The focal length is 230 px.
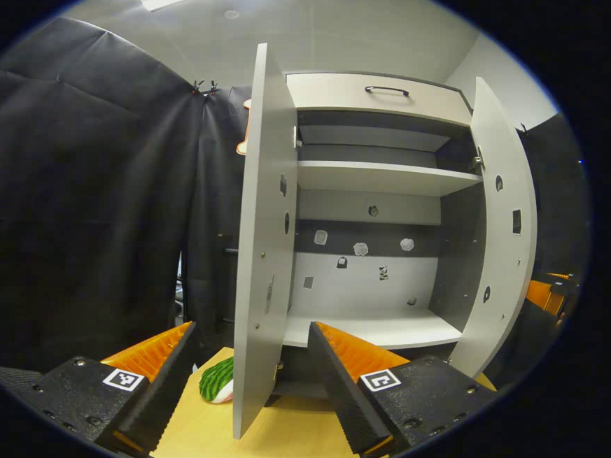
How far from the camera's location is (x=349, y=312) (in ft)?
2.301

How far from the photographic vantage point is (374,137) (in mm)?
637

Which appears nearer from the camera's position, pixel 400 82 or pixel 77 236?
pixel 77 236

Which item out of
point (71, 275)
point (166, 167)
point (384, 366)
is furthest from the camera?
point (166, 167)

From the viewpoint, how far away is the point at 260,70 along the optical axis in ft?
0.705

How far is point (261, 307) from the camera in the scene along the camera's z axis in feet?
0.783

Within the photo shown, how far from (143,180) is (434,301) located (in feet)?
3.333

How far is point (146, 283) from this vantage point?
529mm

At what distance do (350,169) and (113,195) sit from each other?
605 millimetres

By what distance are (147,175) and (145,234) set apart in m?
0.205

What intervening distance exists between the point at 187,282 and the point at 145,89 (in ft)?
2.623

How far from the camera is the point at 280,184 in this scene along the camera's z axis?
0.982 ft

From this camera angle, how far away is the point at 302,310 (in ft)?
2.319

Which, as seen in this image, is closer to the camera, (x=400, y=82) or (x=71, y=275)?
(x=71, y=275)

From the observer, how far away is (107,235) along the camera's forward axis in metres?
0.397

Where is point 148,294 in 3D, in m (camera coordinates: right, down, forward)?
(-0.467, 0.235, 0.534)

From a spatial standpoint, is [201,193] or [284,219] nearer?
[284,219]

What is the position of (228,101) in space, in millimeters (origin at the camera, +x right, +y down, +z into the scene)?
(-303, -641, 793)

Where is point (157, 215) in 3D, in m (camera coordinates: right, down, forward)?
(-0.449, -0.047, 0.573)

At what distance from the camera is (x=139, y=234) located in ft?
1.657

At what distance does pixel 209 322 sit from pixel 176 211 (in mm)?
520

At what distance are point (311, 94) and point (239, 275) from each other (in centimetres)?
51.2

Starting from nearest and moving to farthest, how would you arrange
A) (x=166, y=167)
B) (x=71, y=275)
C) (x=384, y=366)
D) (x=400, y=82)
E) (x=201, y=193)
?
(x=384, y=366)
(x=71, y=275)
(x=400, y=82)
(x=166, y=167)
(x=201, y=193)
